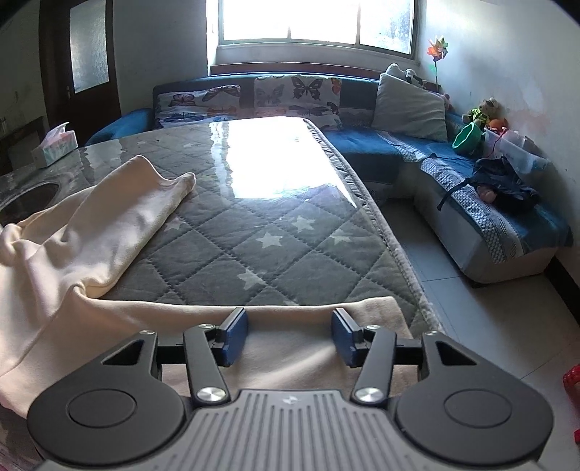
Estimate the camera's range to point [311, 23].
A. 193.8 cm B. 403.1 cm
A.
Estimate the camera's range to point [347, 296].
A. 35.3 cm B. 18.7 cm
B.
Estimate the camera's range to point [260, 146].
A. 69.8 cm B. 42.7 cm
B.
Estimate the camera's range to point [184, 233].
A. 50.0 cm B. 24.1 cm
B.
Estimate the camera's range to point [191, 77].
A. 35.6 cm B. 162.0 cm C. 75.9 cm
B.
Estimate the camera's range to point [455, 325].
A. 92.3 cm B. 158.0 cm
A.
